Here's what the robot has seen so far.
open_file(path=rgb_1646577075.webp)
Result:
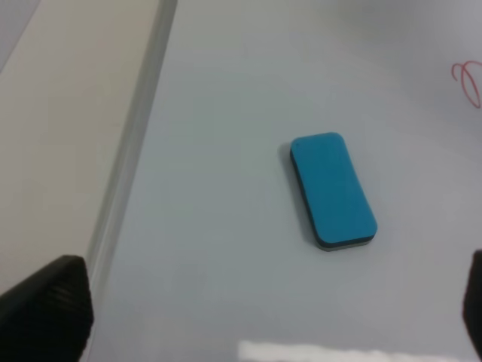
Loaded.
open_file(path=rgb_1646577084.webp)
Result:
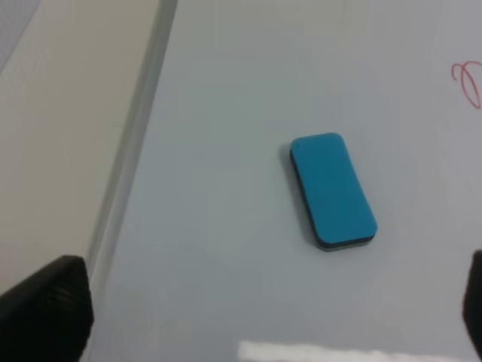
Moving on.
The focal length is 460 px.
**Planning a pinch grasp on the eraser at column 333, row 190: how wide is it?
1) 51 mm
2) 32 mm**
1

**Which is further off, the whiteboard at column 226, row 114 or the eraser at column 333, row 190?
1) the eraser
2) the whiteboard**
2

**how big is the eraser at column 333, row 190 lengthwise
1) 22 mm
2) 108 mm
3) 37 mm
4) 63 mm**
2

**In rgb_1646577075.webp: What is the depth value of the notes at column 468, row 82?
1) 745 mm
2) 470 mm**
2

